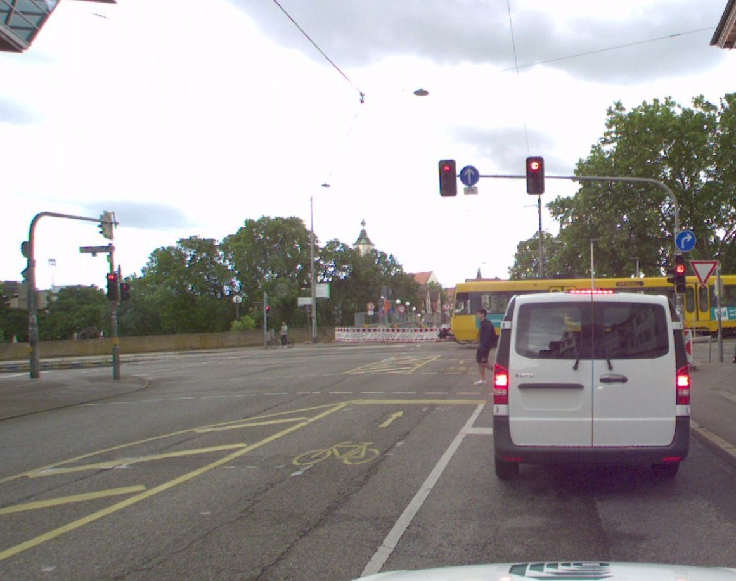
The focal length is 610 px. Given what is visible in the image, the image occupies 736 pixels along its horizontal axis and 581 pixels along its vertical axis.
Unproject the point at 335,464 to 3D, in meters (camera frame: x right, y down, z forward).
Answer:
(-0.28, 1.91, 7.13)

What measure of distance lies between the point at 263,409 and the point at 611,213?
33031 mm

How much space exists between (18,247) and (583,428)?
24214mm

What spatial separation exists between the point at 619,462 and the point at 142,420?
353 inches

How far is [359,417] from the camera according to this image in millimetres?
10525

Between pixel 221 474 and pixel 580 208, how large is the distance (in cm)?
3950

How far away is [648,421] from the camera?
16.5 feet

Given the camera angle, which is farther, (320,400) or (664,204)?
(664,204)

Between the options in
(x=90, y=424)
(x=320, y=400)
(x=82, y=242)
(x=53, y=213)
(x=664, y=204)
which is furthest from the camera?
(x=664, y=204)

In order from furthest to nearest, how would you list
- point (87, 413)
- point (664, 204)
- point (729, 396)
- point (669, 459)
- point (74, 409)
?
point (664, 204), point (74, 409), point (87, 413), point (729, 396), point (669, 459)

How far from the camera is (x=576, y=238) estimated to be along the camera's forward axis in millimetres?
43286

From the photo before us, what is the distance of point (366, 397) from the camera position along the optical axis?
1316cm

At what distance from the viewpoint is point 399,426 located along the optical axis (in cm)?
944

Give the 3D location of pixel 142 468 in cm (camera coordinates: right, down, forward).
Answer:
(-233, 198, 777)

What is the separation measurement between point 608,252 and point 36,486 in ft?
132

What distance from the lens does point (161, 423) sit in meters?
11.3

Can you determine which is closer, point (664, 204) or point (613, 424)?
point (613, 424)

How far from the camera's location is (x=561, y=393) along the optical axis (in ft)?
17.5

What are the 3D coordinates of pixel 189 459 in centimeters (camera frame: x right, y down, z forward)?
(-194, 199, 806)

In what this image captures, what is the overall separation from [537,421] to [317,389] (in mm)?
10020

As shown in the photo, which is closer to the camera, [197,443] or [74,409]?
[197,443]

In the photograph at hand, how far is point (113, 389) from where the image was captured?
1896 centimetres

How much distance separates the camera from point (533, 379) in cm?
532
